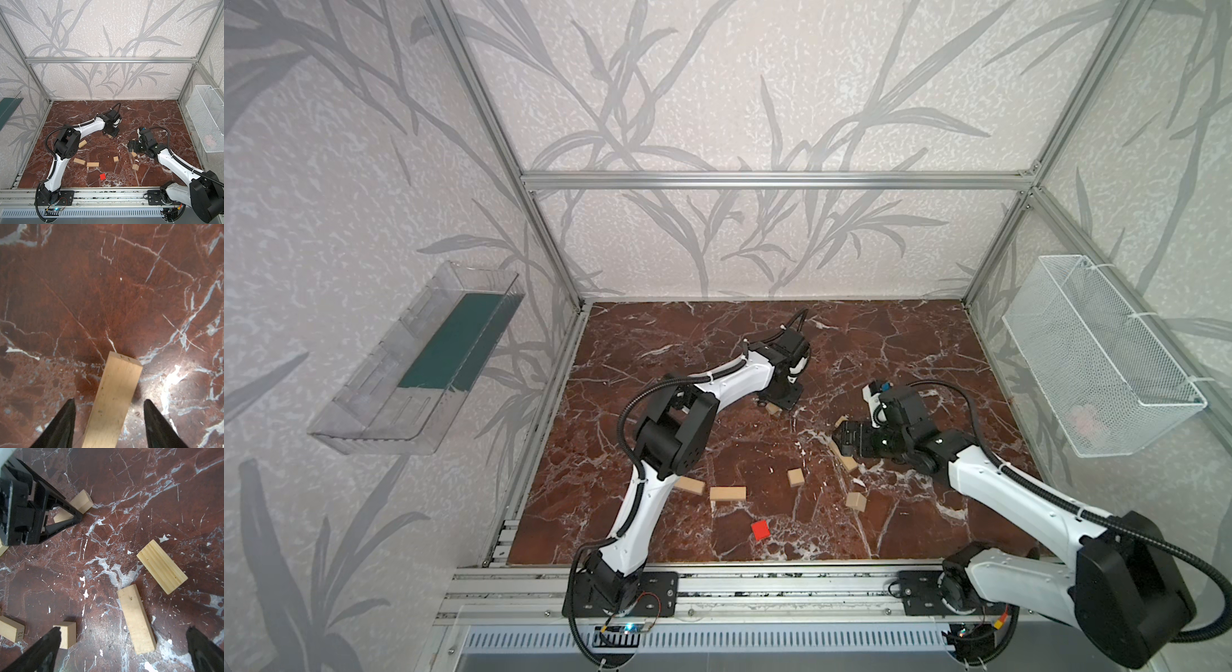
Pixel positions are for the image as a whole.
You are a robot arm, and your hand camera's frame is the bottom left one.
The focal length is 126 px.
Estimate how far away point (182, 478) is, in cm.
16.9
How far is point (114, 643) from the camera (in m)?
0.18
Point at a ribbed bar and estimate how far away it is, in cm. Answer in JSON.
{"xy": [162, 566], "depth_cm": 15.3}
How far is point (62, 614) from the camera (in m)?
0.22
